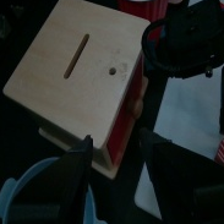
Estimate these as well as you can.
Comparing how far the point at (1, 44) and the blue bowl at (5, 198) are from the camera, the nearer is the blue bowl at (5, 198).
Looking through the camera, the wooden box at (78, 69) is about 9.7 in away.
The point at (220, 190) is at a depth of 2.8 in.
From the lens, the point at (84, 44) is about 10.5 in away.
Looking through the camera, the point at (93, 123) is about 8.5 in away.
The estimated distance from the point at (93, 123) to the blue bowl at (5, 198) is 6.0 in.
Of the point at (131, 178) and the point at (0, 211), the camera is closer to the point at (0, 211).
